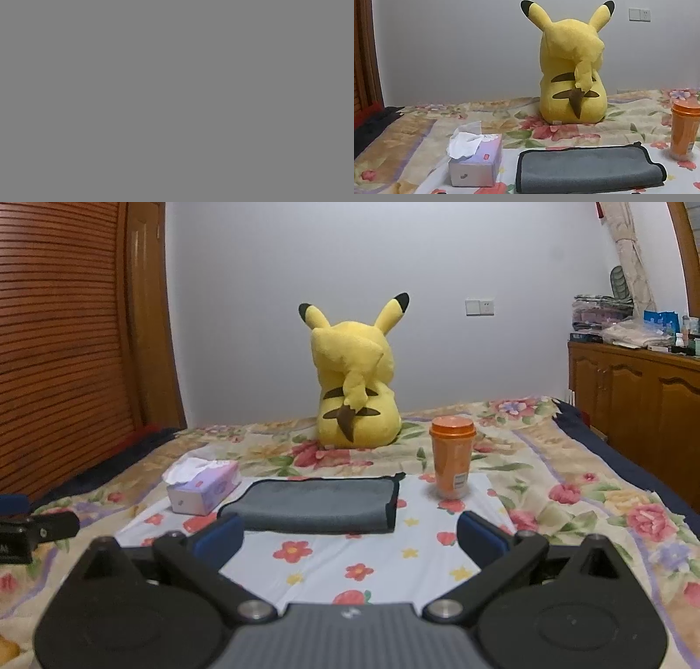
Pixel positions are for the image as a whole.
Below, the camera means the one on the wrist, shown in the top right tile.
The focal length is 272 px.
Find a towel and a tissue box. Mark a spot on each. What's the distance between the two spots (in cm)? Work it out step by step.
Towel: pixel (589, 171), depth ≈ 54.8 cm
Tissue box: pixel (476, 163), depth ≈ 51.2 cm
Difference in the image plane ≈ 22.5 cm
Depth difference = 54.8 - 51.2 = 3.6 cm
Distance = sqrt(difference in the image plane^2 + depth difference^2) = sqrt(22.5^2 + 3.6^2) = 22.8 cm
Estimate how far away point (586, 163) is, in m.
0.584
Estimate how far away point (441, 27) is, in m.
1.710
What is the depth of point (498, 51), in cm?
179.9
